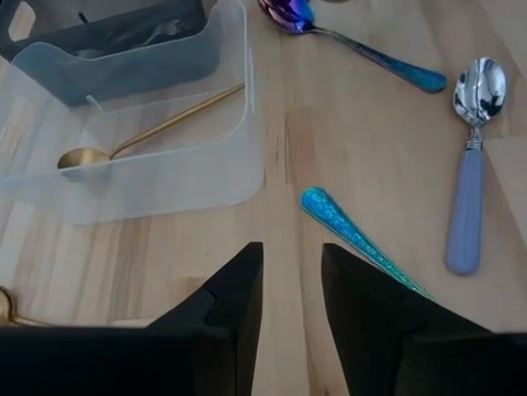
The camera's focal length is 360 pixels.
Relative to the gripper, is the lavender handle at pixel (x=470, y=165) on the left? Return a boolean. false
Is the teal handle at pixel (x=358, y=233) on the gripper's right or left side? right
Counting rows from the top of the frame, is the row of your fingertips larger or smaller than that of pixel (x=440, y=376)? smaller
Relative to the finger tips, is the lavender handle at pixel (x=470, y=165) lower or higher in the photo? higher
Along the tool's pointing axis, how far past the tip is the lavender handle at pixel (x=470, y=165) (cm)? 14
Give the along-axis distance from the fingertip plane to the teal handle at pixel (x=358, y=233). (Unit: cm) 12
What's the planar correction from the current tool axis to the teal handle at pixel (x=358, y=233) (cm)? 5 to the right, 5 down
